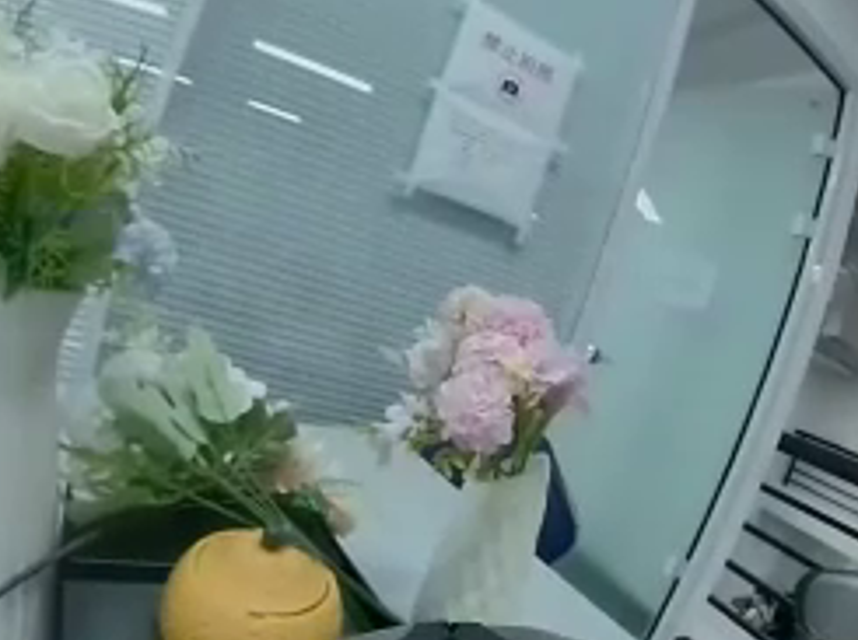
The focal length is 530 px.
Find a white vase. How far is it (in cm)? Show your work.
Position in the image: (474, 582)
Edges: (449, 528), (532, 553)
Size in the image = √((532 - 449)² + (553 - 528)²) = 87 px
Real size ≈ 5.9 cm
Distance from the camera = focal length × real size / size in the image = 530 × 5.9 / 87 = 35.9 cm
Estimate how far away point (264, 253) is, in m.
1.064
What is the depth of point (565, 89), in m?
1.217
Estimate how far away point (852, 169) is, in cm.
172.7
